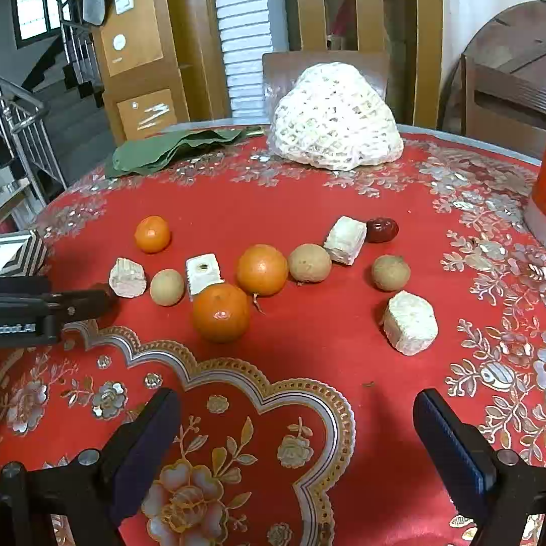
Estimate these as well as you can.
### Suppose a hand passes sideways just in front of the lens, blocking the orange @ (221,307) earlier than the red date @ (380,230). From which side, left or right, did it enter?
left

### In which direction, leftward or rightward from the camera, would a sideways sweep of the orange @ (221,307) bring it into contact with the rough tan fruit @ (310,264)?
rightward

